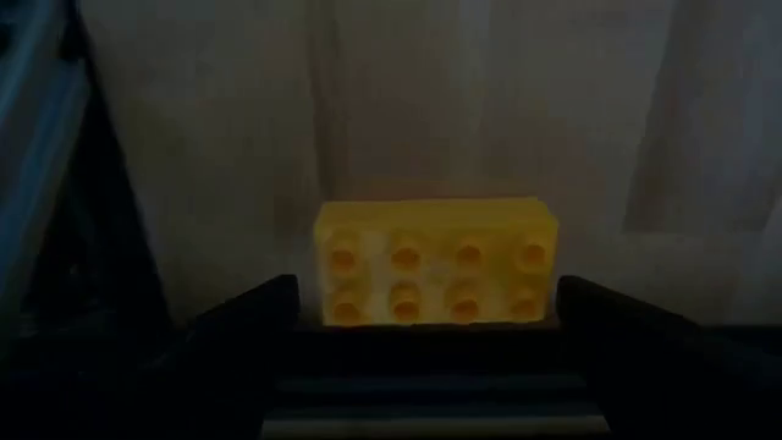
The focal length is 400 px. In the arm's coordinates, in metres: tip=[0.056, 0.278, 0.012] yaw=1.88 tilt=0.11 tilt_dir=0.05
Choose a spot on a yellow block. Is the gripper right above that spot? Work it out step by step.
Yellow block: pixel (436, 260)
Spot straight below the gripper: (433, 290)
Offset right in the image ≈ 0.000 m
Offset up in the image ≈ 0.009 m
Image right, in the arm's axes = (cos(yaw), sin(yaw)) = (cos(1.88), sin(1.88)) = (-0.304, 0.953)
Image up, in the arm's axes = (-sin(yaw), cos(yaw)) = (-0.953, -0.304)
Move = offset right × image right + offset up × image up = 0.000 × (-0.304, 0.953) + 0.009 × (-0.953, -0.304) = (-0.009, -0.003) m
New position = tip + move = (0.056, 0.278) + (-0.009, -0.003) = (0.047, 0.275) m
Length of the move = √((-0.009)² + (-0.003)²) = 0.009 m
Lined up (within 0.02 m)? 0.009 < 0.02, so yes
